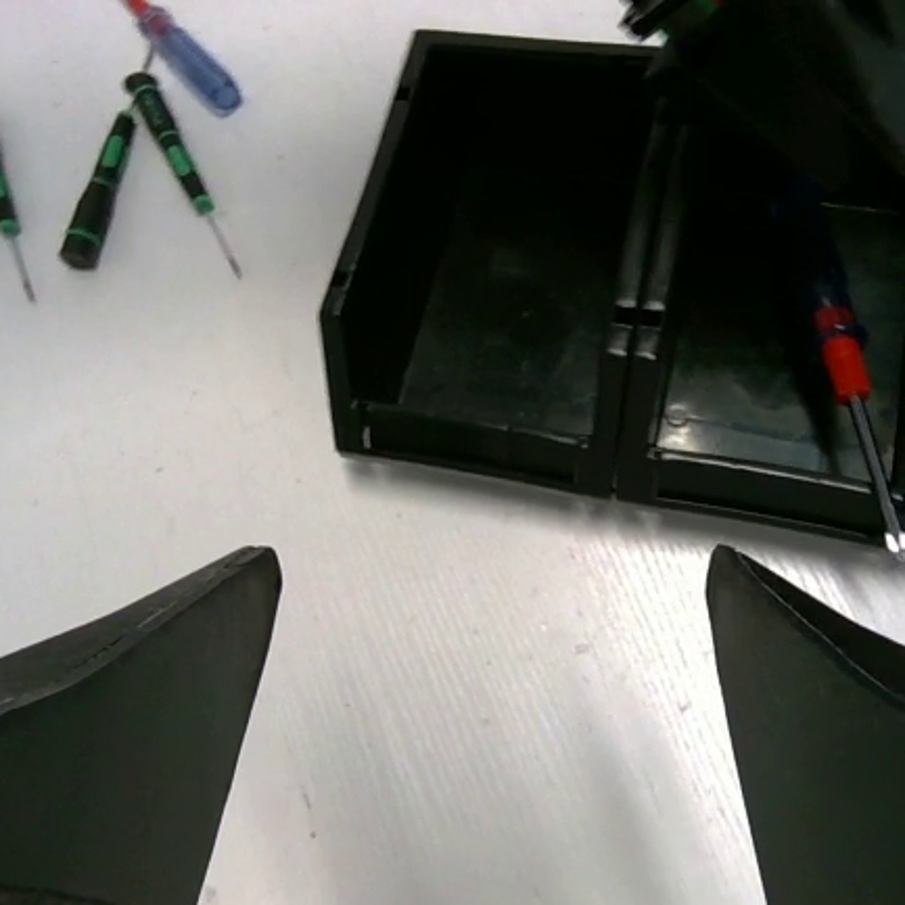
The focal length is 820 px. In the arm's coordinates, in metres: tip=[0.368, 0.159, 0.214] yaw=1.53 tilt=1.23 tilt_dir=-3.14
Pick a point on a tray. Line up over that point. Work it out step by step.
Tray: at (483, 437)
Where the gripper would land: (569, 683)
Gap right in the image ~ -0.030 m
Gap up in the image ~ 0.093 m
Image right, in the arm's axes = (cos(yaw), sin(yaw)) = (cos(1.53), sin(1.53)) = (0.041, 0.999)
Image up, in the arm's axes = (-sin(yaw), cos(yaw)) = (-0.999, 0.041)
Move = gap right * image right + gap up * image up = -0.030 * (0.041, 0.999) + 0.093 * (-0.999, 0.041) = (-0.094, -0.026) m
Target = tip + move = (0.368, 0.159) + (-0.094, -0.026) = (0.274, 0.133) m
Distance to move = sqrt((-0.094)**2 + (-0.026)**2) = 0.098 m
Lined up before the move (within 0.02 m)? 0.098 >= 0.02, so no
